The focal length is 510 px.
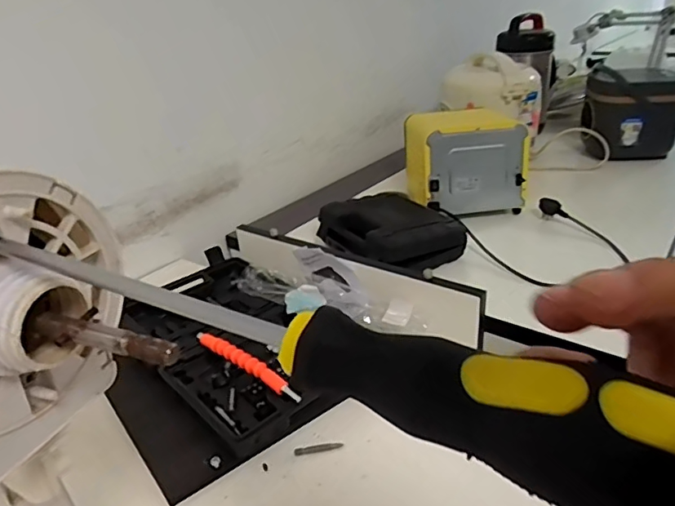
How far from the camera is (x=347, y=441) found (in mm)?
517

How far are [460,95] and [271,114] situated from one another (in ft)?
1.44

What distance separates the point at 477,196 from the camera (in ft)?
3.01

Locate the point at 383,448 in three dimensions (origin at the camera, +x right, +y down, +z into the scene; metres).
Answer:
(0.045, 0.192, 0.505)

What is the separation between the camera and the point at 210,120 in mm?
883

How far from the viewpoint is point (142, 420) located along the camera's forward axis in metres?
0.56

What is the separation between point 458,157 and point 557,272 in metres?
0.27

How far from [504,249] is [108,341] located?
33.23 inches

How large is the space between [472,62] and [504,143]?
0.47 metres

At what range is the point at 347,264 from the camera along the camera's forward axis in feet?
2.17

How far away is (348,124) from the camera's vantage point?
1203mm

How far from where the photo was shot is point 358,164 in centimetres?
124.1

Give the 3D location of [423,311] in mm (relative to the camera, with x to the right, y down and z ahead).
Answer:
(103, 70, 613)

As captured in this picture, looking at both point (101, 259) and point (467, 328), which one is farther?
point (467, 328)

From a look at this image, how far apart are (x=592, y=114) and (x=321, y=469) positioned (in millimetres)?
1024

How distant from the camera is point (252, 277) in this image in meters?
0.69

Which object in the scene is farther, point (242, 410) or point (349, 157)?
point (349, 157)

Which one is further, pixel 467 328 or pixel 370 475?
pixel 467 328

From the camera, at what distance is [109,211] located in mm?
793

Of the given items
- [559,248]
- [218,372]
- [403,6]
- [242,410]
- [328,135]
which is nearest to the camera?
[242,410]

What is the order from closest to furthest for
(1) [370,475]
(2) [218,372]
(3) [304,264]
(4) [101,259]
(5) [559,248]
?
(4) [101,259]
(1) [370,475]
(2) [218,372]
(3) [304,264]
(5) [559,248]

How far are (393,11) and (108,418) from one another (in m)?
1.15

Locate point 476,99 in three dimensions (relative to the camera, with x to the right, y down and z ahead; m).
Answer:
(0.306, -0.337, 1.115)
